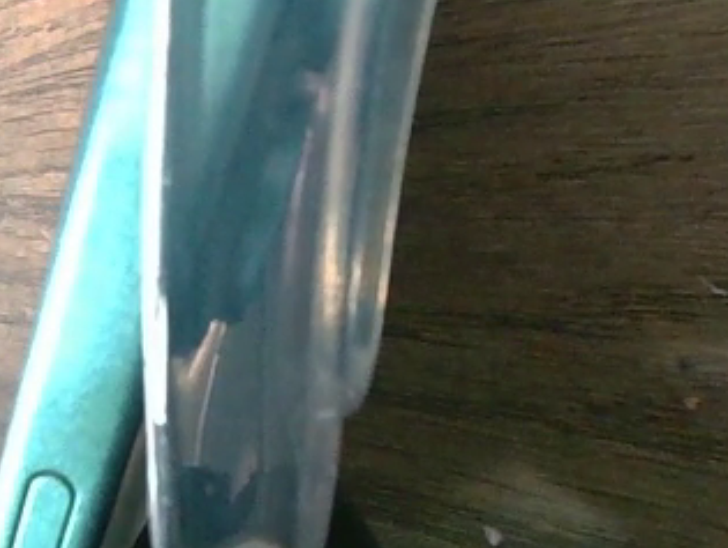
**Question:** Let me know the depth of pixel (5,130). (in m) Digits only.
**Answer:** 0.170

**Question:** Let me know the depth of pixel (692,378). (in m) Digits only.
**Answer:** 0.091

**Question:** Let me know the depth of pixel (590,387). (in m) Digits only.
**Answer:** 0.099

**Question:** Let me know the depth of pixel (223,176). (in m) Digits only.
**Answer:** 0.058

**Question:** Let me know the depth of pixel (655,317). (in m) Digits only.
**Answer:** 0.092

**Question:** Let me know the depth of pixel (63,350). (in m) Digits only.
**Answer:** 0.061

